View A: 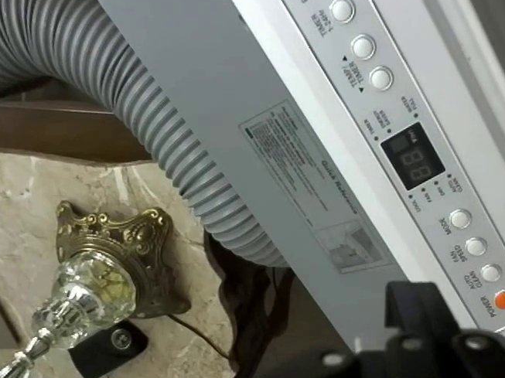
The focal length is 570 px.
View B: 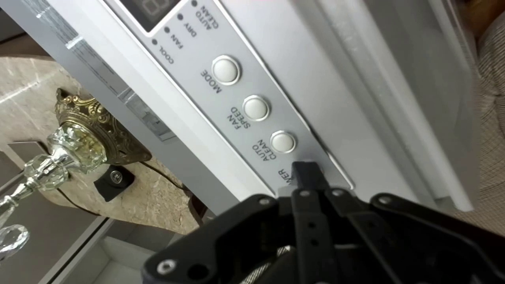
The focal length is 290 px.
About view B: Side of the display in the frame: left.
